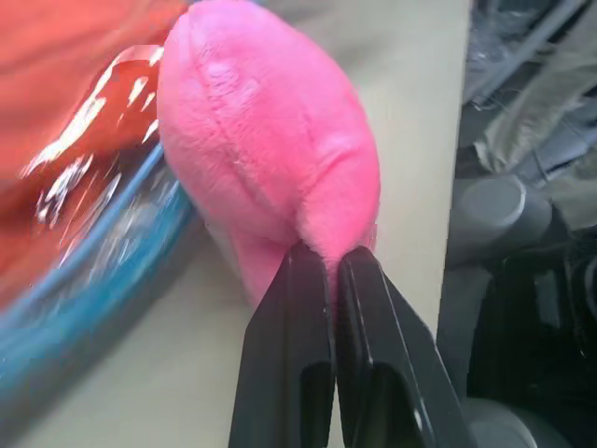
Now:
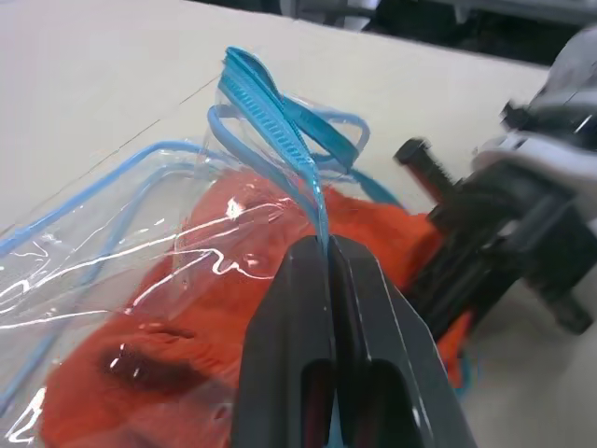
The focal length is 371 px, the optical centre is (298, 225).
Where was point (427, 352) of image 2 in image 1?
on the gripper
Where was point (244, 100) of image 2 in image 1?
out of view
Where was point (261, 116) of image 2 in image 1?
out of view
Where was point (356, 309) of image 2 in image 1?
on the gripper
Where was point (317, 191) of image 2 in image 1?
out of view
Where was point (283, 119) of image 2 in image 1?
out of view
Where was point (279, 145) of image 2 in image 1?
out of view
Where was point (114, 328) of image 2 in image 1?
out of view
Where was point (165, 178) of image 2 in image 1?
out of view
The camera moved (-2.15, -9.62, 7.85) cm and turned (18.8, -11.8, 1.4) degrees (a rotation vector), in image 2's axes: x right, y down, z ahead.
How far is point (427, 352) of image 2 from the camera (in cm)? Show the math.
In image 1: it moves with the camera, so can't triangulate
Depth by eye ≈ 6.0 cm
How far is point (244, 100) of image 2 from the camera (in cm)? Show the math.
In image 1: out of view, so can't triangulate
Depth by eye ≈ 11.6 cm
